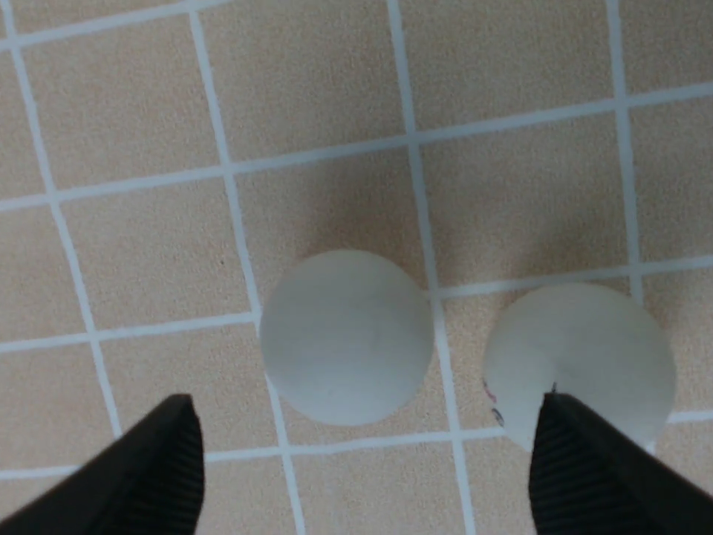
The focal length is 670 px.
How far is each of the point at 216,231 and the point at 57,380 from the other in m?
0.065

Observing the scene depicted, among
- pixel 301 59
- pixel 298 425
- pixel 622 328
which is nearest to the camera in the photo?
pixel 622 328

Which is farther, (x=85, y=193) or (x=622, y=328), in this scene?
(x=85, y=193)

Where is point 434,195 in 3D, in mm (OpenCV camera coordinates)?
(19, -18, 165)

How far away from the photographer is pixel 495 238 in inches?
6.51

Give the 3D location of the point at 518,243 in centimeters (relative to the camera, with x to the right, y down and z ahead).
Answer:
(4.0, -0.6, 16.5)

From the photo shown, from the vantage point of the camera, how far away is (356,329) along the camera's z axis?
0.460ft

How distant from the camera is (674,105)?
0.506ft

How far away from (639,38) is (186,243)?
0.393 ft

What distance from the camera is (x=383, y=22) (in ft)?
0.521

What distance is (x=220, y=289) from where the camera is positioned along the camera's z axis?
0.178 metres

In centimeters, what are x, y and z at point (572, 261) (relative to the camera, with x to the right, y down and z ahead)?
(5.3, -0.1, 16.4)

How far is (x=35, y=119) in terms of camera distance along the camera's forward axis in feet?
0.575

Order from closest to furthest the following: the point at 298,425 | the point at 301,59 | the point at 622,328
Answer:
the point at 622,328 → the point at 301,59 → the point at 298,425

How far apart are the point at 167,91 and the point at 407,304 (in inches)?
3.25

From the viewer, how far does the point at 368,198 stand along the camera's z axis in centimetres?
16.8

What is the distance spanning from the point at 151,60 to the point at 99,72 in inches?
0.57

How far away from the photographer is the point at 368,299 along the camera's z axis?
0.140 metres

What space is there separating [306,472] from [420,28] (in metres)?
0.120

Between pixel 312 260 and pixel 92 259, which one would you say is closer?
pixel 312 260

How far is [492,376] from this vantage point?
14.6 cm

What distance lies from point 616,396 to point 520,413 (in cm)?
2.0

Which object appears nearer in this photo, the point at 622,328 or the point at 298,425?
the point at 622,328
